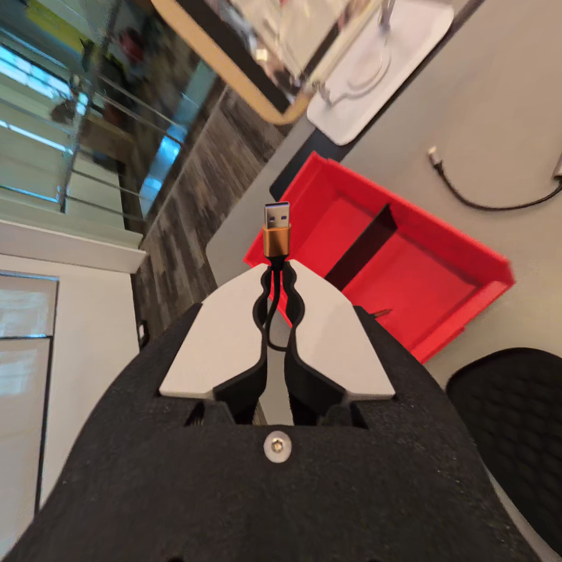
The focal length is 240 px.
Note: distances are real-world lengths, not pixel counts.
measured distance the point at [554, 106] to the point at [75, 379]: 302 centimeters.
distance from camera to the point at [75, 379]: 210 centimeters.
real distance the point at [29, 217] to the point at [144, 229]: 109 centimeters.
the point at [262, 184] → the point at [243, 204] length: 8 centimeters.
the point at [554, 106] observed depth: 27 centimeters.
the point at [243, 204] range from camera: 62 centimeters.
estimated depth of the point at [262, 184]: 58 centimeters.
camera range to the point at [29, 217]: 249 centimeters.
